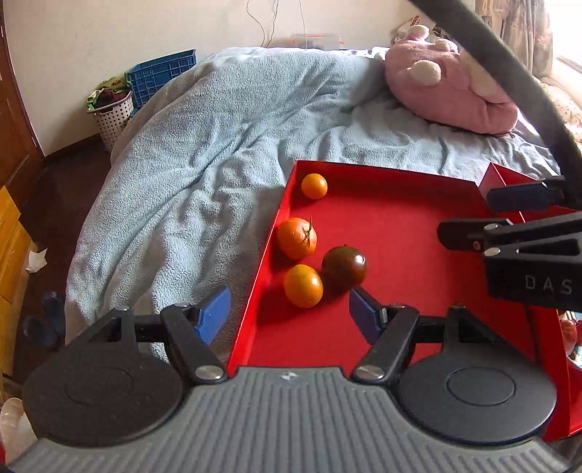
Q: Ranking the spot at (140, 66) and the spot at (378, 279) by distance from the camera, which comes out farther?
A: The spot at (140, 66)
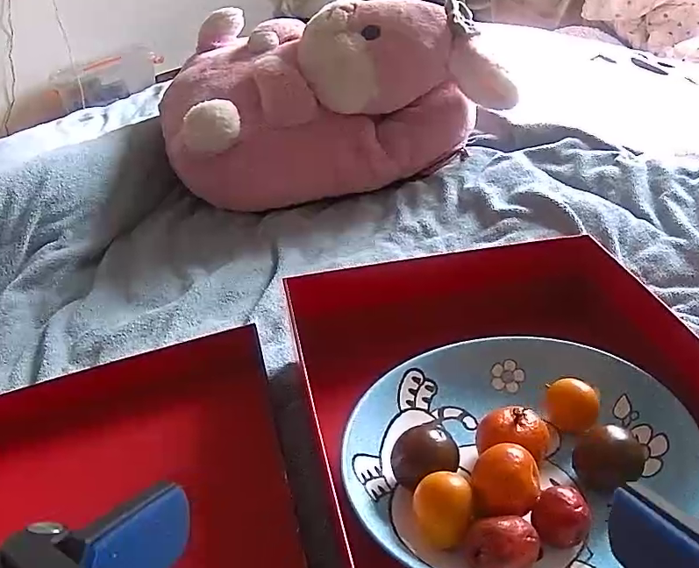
Q: Ranking the spot at (641, 41) and the spot at (324, 67) by distance from the camera, which comes out farther?
A: The spot at (641, 41)
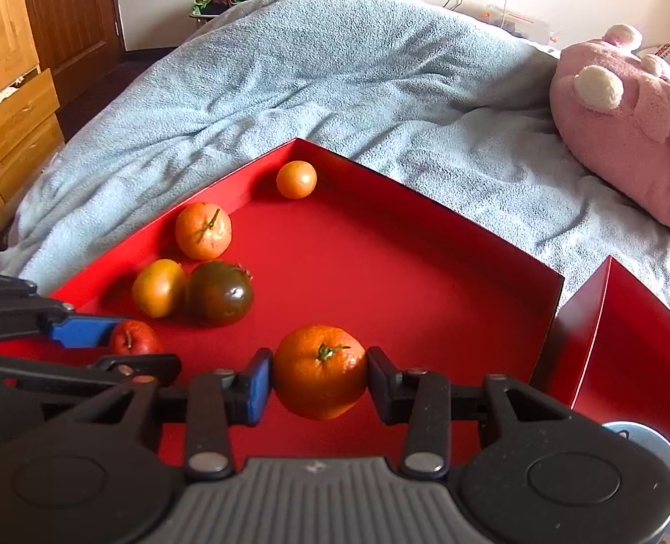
Q: Ranking the spot at (129, 356) and the spot at (406, 154) by distance from the camera, which comes out farther?
A: The spot at (406, 154)
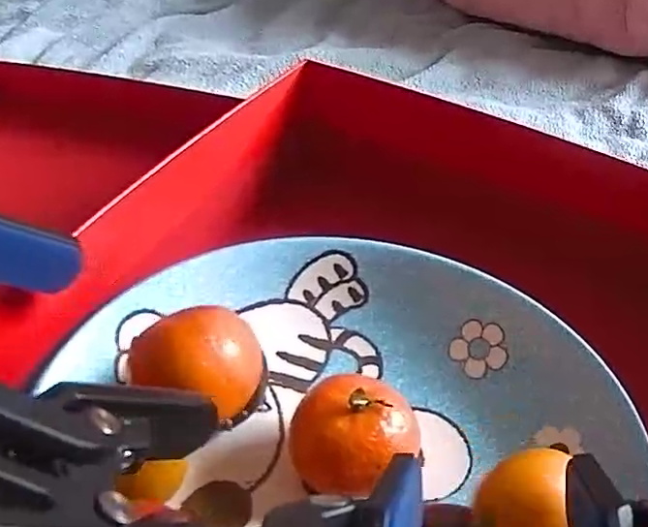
Q: Ranking the spot at (400, 219) and the spot at (228, 388) by distance from the camera, which comes out farther?
A: The spot at (400, 219)
